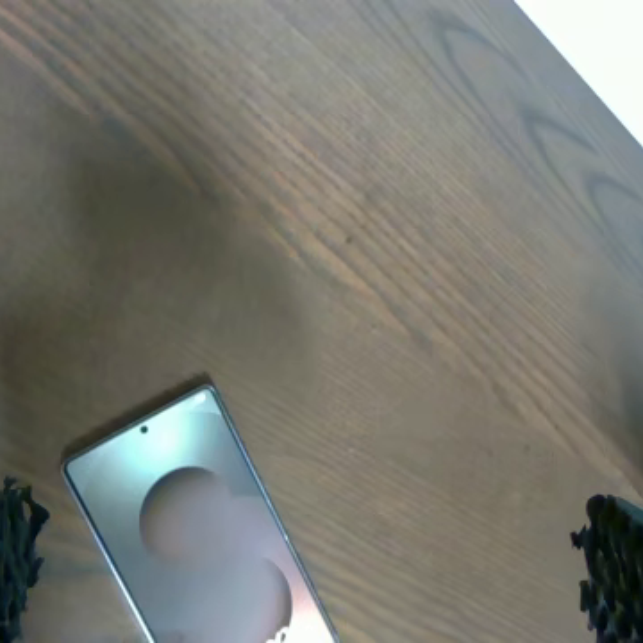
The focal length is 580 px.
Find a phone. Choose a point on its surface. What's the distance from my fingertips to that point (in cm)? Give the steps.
Where the fingertips would meet: pixel (316, 527), depth ≈ 9.5 cm
Phone: pixel (165, 484), depth ≈ 27.8 cm
Forward = object depth - fingertip depth = 27.8 - 9.5 = 18.3 cm
Right of the fingertips ≈ -7.4 cm
Down from the fingertips ≈ 4.5 cm
Total distance = sqrt(forward^2 + right^2 + down^2) = sqrt(18.3^2 + (-7.4)^2 + 4.5^2) = 20.2 cm
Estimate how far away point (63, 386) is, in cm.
26.2
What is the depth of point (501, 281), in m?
0.44
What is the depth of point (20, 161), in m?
0.27
